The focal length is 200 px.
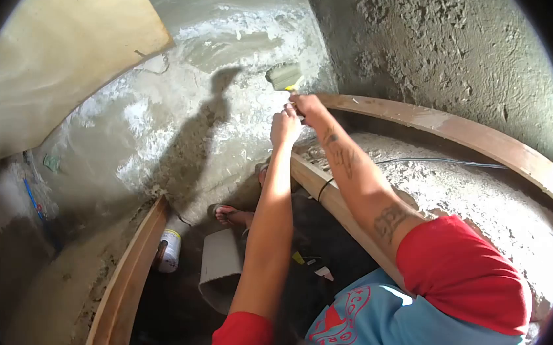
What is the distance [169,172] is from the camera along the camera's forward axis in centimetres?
94.1

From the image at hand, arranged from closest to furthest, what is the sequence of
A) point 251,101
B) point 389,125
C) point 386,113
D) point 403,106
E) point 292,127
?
point 292,127
point 403,106
point 386,113
point 389,125
point 251,101

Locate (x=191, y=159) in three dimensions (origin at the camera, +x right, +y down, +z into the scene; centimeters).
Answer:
(-42.8, -7.1, 96.3)

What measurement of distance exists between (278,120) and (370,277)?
44.9cm

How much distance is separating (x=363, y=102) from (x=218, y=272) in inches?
35.56

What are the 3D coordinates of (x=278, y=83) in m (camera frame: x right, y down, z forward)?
(0.006, -0.261, 0.553)

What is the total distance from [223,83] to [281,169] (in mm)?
703

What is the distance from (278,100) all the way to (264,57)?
24.2cm

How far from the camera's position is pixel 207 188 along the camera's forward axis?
39.54 inches

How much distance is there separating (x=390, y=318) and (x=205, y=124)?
1002 millimetres

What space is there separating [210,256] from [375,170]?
2.802 feet

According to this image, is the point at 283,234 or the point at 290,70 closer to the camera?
the point at 283,234

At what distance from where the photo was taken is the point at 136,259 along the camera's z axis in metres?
0.509

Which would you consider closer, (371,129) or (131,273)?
(131,273)

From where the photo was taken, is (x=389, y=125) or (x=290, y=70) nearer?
(x=290, y=70)

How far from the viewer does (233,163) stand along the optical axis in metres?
1.025

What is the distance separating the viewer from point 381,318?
0.524ft

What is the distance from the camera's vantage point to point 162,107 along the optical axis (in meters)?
0.856

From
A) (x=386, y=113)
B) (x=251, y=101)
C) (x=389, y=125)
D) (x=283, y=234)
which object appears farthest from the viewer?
(x=251, y=101)

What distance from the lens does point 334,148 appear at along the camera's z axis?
1.261 ft

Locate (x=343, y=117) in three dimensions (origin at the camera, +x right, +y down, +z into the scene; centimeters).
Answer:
(33.5, -28.0, 94.9)

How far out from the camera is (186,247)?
1066mm

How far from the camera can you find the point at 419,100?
21.48 inches
